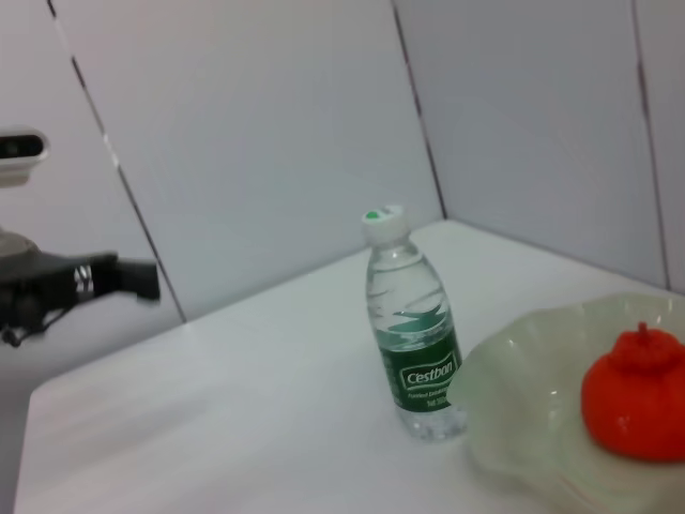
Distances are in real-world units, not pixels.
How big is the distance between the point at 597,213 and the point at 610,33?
0.591 feet

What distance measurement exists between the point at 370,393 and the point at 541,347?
0.518ft

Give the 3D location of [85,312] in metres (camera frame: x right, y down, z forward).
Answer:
(-0.332, 0.067, 0.819)

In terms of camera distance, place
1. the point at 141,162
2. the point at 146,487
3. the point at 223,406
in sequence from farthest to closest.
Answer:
the point at 141,162 > the point at 223,406 > the point at 146,487

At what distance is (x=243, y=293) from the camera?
89.2 centimetres

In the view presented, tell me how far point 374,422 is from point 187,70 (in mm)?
491

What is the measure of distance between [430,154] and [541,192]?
0.241 metres

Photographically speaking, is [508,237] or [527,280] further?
[508,237]

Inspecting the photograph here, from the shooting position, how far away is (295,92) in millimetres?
843

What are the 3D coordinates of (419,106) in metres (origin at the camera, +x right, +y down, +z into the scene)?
(0.096, -0.212, 0.907)

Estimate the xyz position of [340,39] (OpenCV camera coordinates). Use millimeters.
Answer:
(-12, -285, 846)

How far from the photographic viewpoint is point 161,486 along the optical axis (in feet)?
1.759

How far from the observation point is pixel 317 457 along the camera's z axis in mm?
515

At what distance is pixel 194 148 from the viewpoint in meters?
0.816

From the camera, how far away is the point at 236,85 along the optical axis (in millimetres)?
813

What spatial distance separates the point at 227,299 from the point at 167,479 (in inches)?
14.41

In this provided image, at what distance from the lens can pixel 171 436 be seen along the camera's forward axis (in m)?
0.604

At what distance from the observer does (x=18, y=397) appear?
0.803m

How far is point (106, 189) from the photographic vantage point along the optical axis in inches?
31.18

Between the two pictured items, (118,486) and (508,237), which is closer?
(118,486)

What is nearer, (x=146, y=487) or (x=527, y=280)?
(x=146, y=487)

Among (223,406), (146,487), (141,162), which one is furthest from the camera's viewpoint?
(141,162)

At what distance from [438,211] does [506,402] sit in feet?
1.707
